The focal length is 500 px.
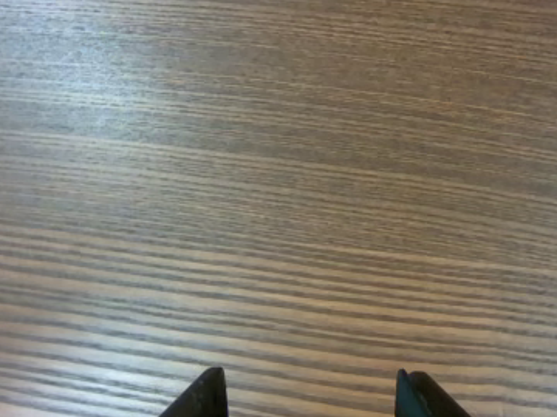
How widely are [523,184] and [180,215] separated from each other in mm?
152

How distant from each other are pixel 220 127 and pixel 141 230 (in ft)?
0.203

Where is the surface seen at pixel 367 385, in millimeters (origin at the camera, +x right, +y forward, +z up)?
(41, 227, -81)

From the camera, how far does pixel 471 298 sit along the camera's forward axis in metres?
0.213

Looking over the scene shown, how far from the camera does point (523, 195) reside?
20.3 cm

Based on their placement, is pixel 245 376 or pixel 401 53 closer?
pixel 401 53

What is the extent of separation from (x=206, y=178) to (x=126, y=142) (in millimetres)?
42

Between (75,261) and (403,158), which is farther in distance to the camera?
(75,261)

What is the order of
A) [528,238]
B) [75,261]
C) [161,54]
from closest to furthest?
[528,238]
[161,54]
[75,261]

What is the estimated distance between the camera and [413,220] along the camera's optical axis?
214 mm

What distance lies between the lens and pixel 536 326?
20.8cm

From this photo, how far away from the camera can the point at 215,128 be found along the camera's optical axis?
0.228m

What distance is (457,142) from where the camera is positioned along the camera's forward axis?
0.207 metres

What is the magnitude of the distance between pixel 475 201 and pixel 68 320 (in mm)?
201

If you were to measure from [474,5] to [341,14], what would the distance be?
5.5 centimetres

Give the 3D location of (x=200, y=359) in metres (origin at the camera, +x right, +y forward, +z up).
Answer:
(-0.037, 0.243, -0.072)

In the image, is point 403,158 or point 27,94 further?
point 27,94

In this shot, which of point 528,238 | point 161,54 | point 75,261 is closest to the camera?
point 528,238

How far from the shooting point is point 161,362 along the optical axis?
248 mm

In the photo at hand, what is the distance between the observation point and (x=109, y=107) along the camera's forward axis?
0.781ft

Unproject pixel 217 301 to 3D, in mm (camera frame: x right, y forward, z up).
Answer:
(-28, 238, -44)

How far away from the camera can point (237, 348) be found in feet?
0.783

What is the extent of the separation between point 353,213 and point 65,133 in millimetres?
140
